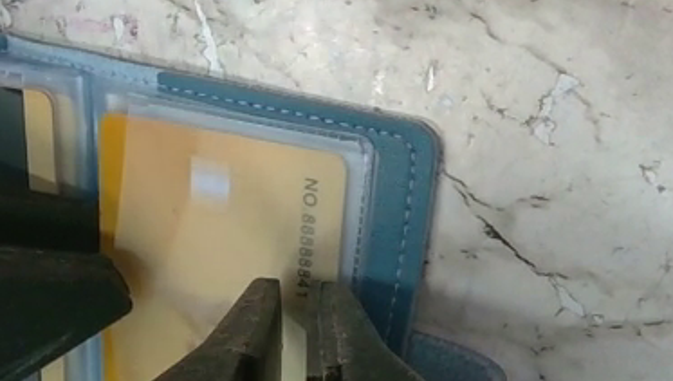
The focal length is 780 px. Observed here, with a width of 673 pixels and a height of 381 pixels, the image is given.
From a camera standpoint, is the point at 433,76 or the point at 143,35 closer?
the point at 433,76

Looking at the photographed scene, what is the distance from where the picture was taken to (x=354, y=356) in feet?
0.333

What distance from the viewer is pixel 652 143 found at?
0.122 meters

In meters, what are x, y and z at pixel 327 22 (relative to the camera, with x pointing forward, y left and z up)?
(0.140, 0.002, 0.030)

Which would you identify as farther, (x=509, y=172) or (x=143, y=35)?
(x=143, y=35)

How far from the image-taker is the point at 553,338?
13.9 cm

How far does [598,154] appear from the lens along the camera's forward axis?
0.414ft

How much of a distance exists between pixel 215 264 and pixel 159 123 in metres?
0.031

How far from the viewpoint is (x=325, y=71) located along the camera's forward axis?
0.470 ft

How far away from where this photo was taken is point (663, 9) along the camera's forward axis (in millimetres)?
116

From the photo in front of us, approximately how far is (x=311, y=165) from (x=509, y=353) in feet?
0.165

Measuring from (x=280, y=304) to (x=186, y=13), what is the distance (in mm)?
59

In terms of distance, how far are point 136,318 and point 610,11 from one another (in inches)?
4.50

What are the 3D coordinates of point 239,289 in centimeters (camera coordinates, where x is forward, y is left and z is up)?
(15.9, 2.0, -2.0)

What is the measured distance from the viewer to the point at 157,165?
15.8 centimetres

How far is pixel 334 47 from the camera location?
0.462 ft

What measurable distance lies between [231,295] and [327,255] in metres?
0.024

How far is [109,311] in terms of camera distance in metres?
0.154

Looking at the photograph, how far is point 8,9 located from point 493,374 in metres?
0.129

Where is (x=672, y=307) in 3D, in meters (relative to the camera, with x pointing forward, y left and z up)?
(0.128, -0.055, -0.019)
